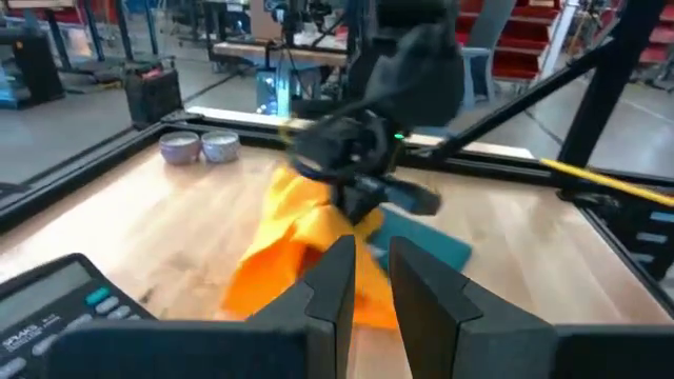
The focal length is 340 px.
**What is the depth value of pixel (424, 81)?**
26.9cm.

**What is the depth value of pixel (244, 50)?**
217.7cm.

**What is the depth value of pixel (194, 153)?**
57.3cm.

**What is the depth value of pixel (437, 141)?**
67.3cm.

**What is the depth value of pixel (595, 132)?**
54.0cm.

